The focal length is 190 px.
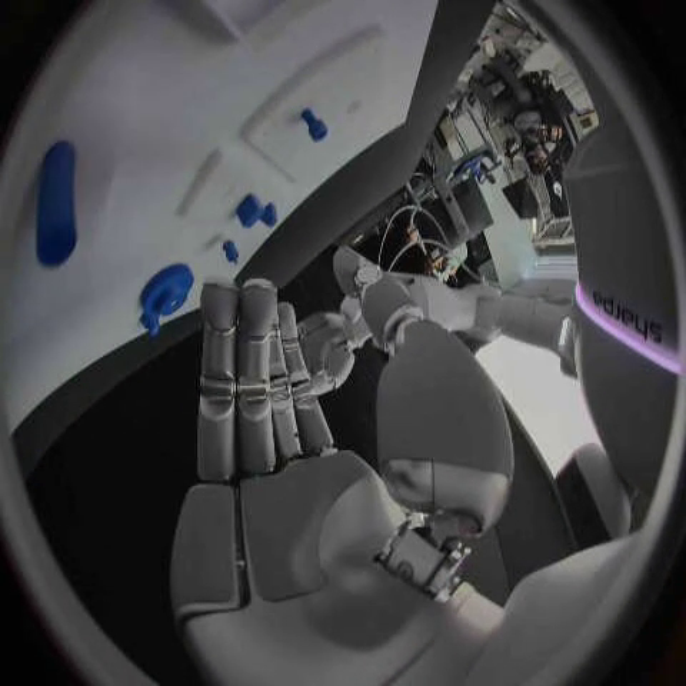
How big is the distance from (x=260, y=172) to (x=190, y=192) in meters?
0.063

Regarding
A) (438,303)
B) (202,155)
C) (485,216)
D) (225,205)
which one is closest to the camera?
(202,155)

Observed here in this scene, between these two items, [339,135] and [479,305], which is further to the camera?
[479,305]

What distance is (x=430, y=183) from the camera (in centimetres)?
89.5

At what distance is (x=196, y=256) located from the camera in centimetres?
16.4

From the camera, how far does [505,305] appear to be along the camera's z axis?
361 mm

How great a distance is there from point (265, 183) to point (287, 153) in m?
0.032

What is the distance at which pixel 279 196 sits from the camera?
0.627ft

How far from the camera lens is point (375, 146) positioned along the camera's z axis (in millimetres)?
219

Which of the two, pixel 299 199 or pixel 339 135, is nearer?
pixel 339 135

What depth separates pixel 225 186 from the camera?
0.118 meters

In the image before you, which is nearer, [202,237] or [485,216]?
[202,237]

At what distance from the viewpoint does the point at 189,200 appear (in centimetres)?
10.1

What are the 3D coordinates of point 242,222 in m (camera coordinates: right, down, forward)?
(-0.088, -0.088, 0.150)

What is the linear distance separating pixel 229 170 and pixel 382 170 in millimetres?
319

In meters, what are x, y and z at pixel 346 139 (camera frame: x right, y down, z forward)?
(0.009, -0.181, 0.169)

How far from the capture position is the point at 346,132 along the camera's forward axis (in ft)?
0.510

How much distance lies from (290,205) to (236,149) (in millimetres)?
140

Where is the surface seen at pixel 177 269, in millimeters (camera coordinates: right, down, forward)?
(-157, -57, 144)

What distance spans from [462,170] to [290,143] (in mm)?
1365

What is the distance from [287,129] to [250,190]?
0.058 meters

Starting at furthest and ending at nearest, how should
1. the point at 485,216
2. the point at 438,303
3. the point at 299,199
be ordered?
the point at 485,216 → the point at 438,303 → the point at 299,199

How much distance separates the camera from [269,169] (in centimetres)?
13.8
